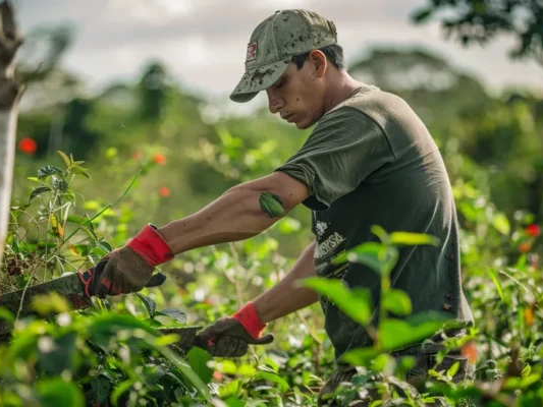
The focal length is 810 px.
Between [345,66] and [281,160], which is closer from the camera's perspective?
[345,66]

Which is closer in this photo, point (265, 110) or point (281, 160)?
point (281, 160)

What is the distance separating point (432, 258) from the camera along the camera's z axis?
264 centimetres

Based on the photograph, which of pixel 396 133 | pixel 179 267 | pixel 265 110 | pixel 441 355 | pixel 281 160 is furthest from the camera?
pixel 265 110

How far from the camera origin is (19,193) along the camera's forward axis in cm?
621

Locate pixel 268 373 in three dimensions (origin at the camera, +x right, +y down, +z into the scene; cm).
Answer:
(-1, 48, 229)

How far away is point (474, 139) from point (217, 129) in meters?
11.5

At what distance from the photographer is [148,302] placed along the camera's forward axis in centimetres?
237

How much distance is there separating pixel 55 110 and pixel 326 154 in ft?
53.5

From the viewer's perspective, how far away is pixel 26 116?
17969mm

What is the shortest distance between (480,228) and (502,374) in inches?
115

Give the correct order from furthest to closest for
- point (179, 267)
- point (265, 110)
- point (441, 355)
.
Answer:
point (265, 110) → point (179, 267) → point (441, 355)

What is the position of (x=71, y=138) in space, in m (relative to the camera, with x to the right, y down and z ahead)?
(-3.90, -1.26, 15.66)

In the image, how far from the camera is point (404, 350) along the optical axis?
8.46 ft

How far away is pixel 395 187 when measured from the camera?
2.60m

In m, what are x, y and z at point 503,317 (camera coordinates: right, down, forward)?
(1.10, 0.54, 3.84)

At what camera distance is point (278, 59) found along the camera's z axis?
2.80 m

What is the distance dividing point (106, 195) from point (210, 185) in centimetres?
432

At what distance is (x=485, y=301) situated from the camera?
4079mm

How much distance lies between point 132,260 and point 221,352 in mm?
978

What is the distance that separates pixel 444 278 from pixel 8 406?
5.60 ft

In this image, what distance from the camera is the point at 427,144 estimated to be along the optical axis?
273 centimetres

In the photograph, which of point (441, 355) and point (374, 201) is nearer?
point (441, 355)
